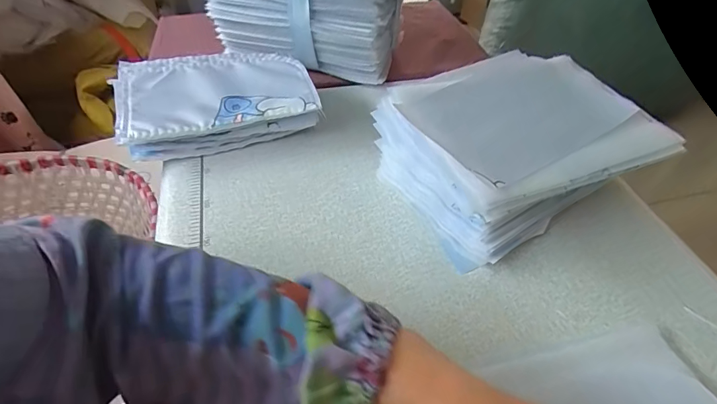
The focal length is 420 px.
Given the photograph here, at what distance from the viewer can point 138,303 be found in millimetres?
251

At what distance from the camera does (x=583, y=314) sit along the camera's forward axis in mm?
361

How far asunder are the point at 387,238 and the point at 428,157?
0.09m

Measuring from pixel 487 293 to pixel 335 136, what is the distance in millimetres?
263

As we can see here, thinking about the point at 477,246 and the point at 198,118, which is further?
the point at 198,118

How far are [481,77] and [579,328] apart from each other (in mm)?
258

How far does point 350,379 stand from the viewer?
227 mm

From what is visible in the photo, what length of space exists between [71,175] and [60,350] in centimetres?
71.6

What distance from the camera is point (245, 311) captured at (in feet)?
0.82

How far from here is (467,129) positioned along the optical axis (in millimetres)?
379

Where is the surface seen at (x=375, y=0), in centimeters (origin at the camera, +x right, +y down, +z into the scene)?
(2.0, -24.0, 50.0)

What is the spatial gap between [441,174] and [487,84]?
0.12m

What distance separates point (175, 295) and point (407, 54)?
0.52m

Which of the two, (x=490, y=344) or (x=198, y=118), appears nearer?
(x=490, y=344)

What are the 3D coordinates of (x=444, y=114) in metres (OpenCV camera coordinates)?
(0.080, -0.081, 0.388)

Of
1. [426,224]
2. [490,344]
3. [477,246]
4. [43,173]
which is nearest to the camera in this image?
[490,344]

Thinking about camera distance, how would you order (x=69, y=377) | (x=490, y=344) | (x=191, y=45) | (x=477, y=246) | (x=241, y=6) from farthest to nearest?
(x=191, y=45), (x=241, y=6), (x=477, y=246), (x=490, y=344), (x=69, y=377)

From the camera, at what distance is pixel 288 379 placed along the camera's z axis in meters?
0.24

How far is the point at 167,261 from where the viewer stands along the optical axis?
0.27 meters

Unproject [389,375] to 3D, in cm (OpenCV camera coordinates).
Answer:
(1.7, 9.4, 22.8)

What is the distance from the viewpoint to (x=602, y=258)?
0.40m

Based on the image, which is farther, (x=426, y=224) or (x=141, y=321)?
(x=426, y=224)

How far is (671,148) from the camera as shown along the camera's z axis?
39.1 centimetres
